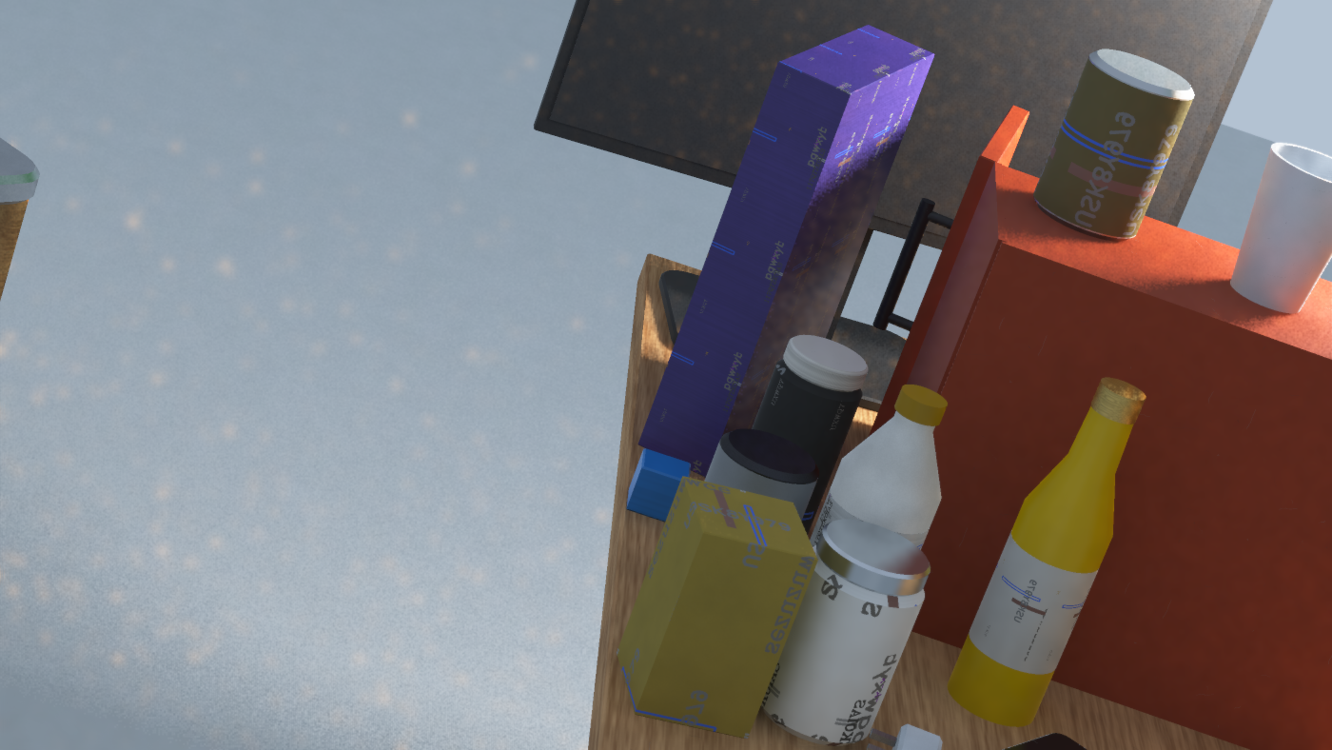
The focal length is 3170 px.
camera-to-point (256, 107) distance: 4.73 m
range to point (680, 381): 2.23 m
direct distance the jar seen at (847, 633)–the block seen at (656, 483): 0.28 m
